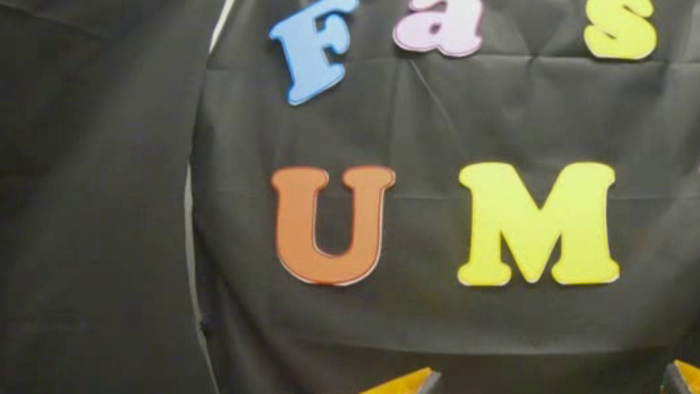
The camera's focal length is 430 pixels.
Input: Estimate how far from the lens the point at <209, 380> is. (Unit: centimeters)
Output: 112.3 cm
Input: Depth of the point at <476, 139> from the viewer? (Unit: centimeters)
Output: 102.5 cm
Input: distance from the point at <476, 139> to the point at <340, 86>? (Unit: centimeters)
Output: 45.1 cm
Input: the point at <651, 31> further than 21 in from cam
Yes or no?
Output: yes
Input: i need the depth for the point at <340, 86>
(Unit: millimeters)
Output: 1231 mm
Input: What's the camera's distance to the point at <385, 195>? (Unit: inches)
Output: 42.8 in
